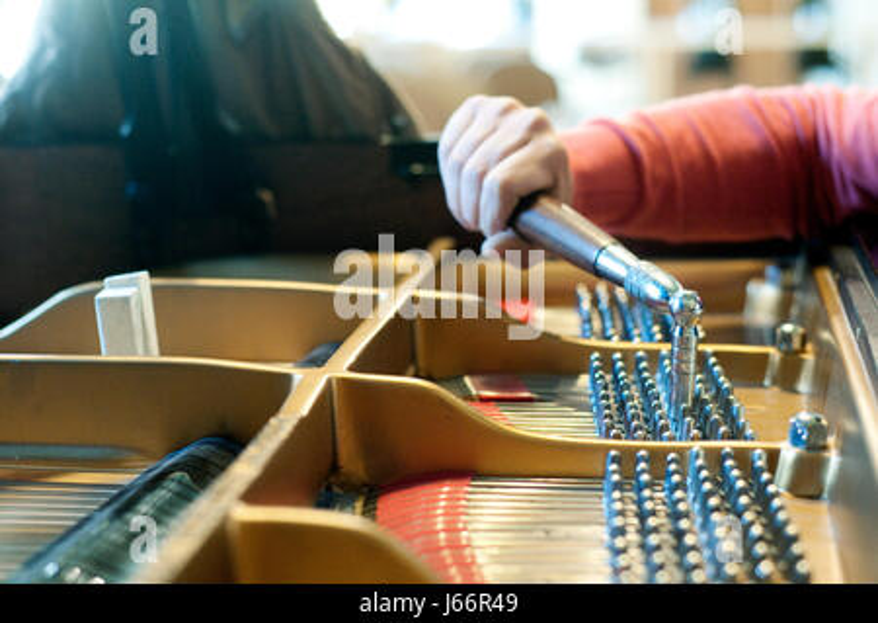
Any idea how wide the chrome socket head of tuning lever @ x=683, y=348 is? 1.5 cm
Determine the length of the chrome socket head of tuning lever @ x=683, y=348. 7.5 cm
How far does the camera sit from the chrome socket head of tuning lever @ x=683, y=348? 84.9 cm
